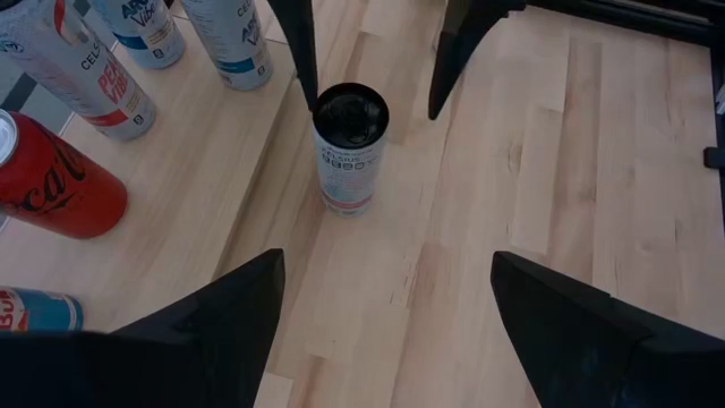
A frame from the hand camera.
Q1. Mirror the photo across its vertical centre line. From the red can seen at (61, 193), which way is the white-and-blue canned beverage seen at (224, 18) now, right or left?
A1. left

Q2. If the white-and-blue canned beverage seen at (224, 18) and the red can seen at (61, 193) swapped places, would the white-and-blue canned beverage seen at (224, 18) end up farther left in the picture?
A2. yes

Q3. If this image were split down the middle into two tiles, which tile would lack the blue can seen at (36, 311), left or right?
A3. right

